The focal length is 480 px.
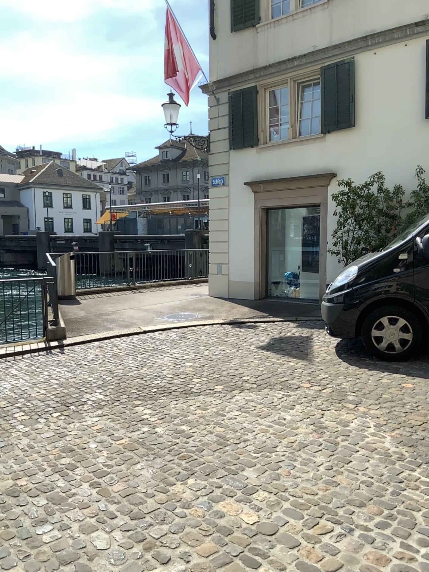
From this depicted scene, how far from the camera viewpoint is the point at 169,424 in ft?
12.3

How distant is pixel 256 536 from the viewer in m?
2.31

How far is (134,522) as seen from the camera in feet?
8.07

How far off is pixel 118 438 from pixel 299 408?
1.50 metres

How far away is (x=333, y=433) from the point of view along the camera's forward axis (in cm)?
349

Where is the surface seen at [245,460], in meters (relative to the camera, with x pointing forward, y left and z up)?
(3.10, -0.20, -1.15)

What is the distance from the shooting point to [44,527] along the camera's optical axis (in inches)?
96.7

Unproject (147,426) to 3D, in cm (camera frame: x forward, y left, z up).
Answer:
(373, 53, -112)

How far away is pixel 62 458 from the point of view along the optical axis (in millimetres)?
3242

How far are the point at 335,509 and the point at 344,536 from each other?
0.77 ft

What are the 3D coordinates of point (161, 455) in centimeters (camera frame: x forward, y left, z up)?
(322, 37, -116)

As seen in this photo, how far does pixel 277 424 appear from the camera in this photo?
368cm

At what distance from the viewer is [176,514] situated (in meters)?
2.52

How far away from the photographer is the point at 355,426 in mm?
3604
